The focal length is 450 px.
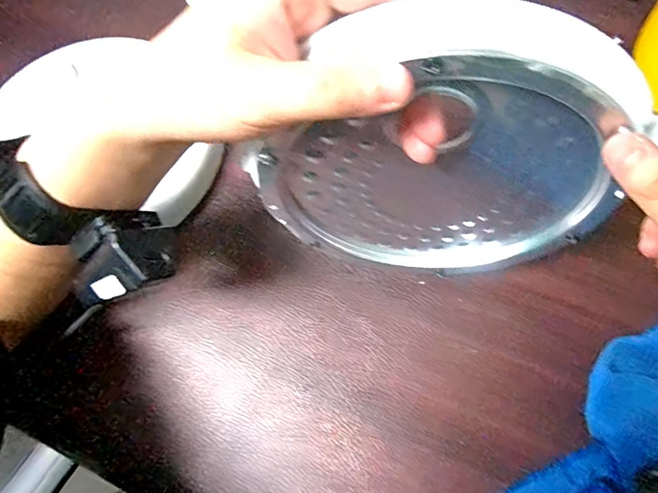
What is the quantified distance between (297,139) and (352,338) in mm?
172

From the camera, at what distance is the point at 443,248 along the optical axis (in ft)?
0.943

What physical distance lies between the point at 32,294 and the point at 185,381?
112 millimetres

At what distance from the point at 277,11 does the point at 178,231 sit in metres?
0.250

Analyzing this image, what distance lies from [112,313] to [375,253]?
0.668 ft

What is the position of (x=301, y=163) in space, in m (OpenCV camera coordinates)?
(-0.013, -0.042, 0.224)

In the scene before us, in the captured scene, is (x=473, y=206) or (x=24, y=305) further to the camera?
(x=24, y=305)

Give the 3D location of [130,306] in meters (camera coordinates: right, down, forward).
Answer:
(-0.147, 0.044, 0.354)

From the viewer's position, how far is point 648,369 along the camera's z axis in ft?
0.882

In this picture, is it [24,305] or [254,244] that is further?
[254,244]

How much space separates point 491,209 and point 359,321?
13.6cm

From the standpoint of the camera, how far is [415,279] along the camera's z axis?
33.7 cm

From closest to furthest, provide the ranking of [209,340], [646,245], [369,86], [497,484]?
1. [369,86]
2. [646,245]
3. [497,484]
4. [209,340]

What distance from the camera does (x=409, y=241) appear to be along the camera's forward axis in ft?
0.927

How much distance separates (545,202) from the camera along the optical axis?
0.232 metres

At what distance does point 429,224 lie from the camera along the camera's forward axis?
26.4cm

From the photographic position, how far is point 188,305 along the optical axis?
354 millimetres

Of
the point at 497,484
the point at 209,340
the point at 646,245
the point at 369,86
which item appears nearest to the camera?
the point at 369,86

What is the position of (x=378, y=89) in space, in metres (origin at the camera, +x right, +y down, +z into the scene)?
(0.017, -0.054, 0.150)

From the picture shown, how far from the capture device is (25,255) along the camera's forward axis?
28.7 centimetres

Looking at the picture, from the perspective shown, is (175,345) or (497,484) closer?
(497,484)

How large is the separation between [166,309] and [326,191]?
0.180 meters

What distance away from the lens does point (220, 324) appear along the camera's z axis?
34.8 centimetres
